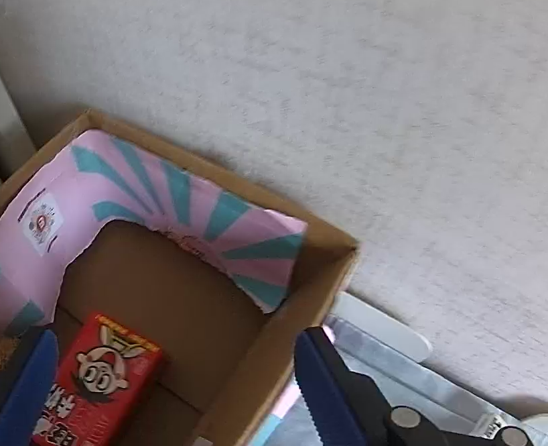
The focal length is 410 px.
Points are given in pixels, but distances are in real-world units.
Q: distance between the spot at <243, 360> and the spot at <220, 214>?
8 centimetres
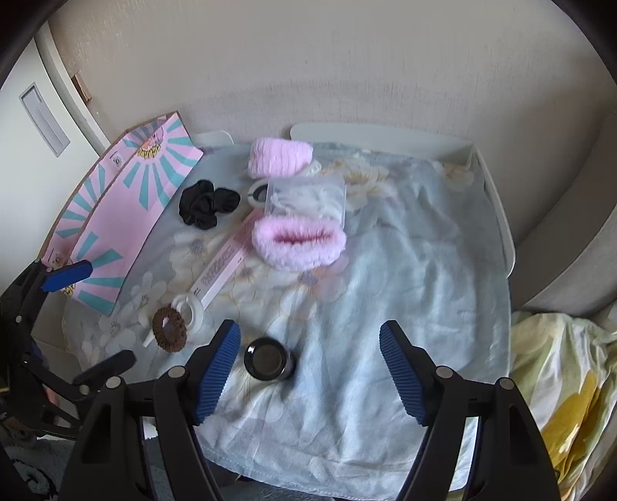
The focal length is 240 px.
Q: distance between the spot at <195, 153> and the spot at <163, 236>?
16 centimetres
